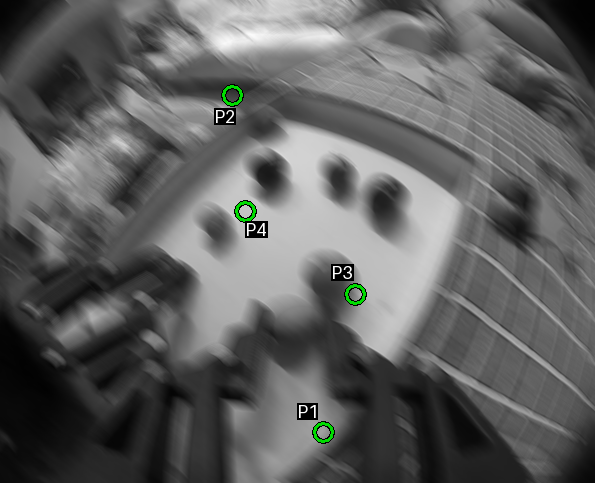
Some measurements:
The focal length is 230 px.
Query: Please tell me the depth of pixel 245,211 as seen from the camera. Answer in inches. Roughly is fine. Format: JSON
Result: {"answer_in": 7}
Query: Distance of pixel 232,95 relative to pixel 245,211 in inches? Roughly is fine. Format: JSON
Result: {"answer_in": 68}
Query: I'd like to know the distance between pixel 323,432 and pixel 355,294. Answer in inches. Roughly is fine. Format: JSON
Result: {"answer_in": 3}
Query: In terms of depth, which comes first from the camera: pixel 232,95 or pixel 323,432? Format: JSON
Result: {"answer": "pixel 323,432"}
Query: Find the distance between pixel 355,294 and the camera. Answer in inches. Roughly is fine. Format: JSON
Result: {"answer_in": 5}
